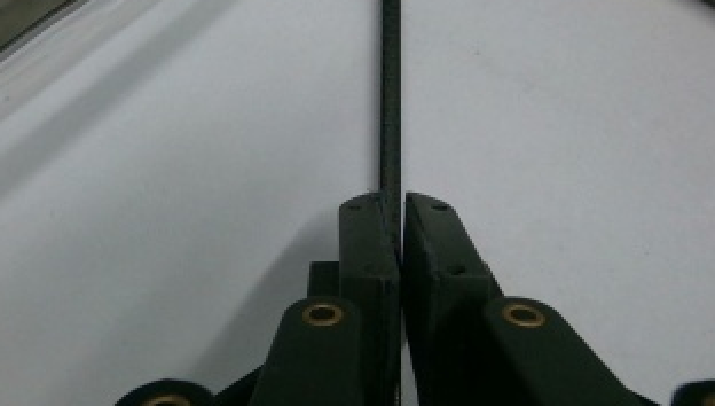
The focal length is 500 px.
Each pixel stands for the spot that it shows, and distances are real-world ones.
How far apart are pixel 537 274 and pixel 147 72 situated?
0.11m

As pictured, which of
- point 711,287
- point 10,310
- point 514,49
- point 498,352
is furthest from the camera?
point 514,49

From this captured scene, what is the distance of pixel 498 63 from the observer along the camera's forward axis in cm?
14.9

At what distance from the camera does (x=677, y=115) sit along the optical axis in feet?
0.49

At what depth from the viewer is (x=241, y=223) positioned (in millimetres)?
117

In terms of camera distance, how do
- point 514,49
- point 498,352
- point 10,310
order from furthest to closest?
point 514,49, point 10,310, point 498,352

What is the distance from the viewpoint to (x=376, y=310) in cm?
7.9

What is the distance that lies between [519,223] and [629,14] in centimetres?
9.3

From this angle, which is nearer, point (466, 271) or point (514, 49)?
point (466, 271)

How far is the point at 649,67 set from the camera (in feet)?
0.51

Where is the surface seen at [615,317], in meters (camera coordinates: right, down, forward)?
(0.061, 0.027, 0.118)

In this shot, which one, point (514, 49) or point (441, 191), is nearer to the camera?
point (441, 191)

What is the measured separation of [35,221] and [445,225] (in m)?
0.09

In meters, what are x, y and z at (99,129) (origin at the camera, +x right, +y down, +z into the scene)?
(-0.064, -0.018, 0.123)

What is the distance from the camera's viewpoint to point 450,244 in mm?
84

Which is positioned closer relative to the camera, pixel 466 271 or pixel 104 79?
pixel 466 271

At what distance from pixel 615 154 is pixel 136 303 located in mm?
129

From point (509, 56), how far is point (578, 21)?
3.1 centimetres

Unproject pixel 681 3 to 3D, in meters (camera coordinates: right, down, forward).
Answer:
(0.112, -0.069, 0.172)

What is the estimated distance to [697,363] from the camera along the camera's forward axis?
11.6cm

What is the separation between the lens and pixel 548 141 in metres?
0.14

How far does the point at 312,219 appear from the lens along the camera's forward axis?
0.12 m

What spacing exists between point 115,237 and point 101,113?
0.115 feet
